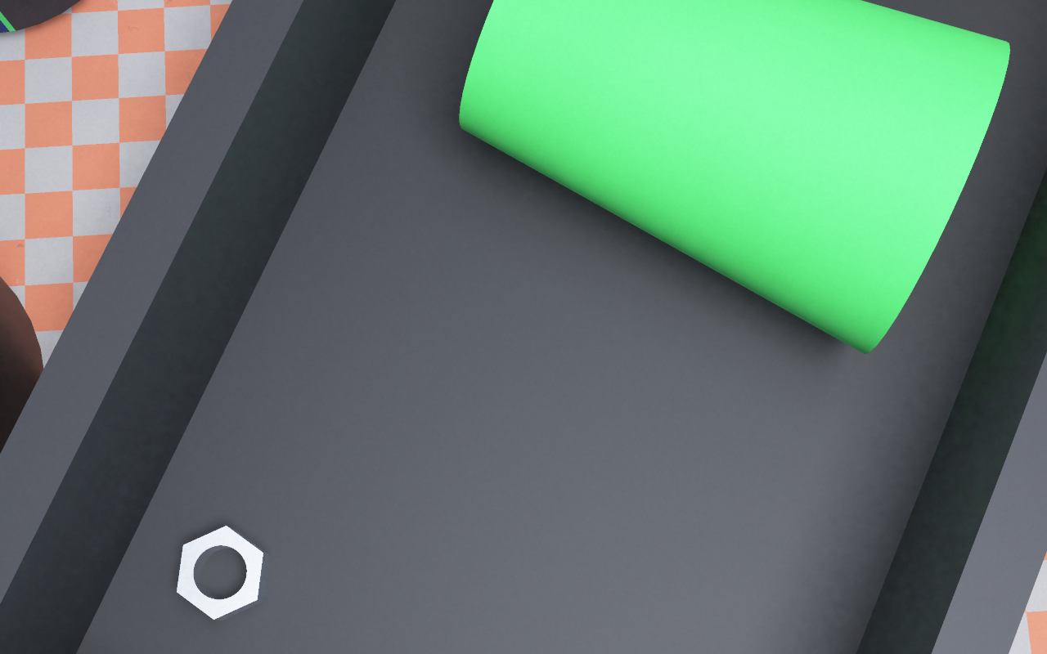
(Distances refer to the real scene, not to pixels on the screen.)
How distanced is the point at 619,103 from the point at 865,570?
0.132 meters

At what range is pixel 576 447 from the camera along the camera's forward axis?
0.393 meters

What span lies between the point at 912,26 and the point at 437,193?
12.7 centimetres

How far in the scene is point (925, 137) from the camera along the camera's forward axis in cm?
32.9

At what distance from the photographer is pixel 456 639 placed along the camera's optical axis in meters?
0.383

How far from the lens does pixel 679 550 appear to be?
1.272 feet

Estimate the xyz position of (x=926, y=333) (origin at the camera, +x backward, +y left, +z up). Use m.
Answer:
(-0.399, -0.101, -0.002)

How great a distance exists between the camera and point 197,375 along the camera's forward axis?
0.383 m

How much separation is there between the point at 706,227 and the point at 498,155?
0.254 feet

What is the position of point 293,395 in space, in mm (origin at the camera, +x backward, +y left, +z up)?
(-396, 57, -17)

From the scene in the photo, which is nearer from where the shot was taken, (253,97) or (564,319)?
(253,97)

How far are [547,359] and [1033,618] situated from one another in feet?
0.442

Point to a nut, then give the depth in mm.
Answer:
[196, 562], 378 mm

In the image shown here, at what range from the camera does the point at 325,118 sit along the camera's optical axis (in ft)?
1.307

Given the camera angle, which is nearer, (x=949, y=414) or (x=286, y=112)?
(x=286, y=112)

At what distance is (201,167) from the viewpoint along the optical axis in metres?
0.332

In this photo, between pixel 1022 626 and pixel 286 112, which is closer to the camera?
pixel 286 112

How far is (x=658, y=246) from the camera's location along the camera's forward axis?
0.403 meters
